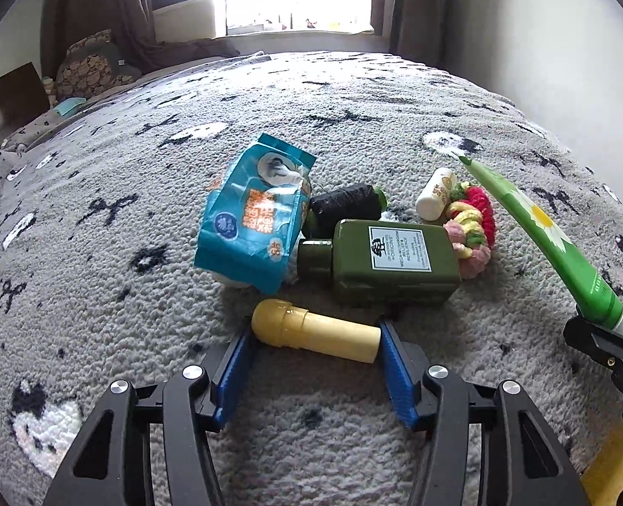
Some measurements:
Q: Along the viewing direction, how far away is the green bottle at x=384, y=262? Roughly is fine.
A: 115 millimeters
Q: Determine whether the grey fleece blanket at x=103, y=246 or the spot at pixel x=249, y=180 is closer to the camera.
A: The spot at pixel x=249, y=180
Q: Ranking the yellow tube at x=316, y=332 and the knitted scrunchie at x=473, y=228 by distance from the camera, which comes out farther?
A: The knitted scrunchie
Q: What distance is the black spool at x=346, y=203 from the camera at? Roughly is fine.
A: 142 millimeters
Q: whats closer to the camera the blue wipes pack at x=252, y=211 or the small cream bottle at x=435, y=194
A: The blue wipes pack
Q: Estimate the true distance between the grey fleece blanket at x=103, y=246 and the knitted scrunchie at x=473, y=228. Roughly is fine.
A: 263 millimeters
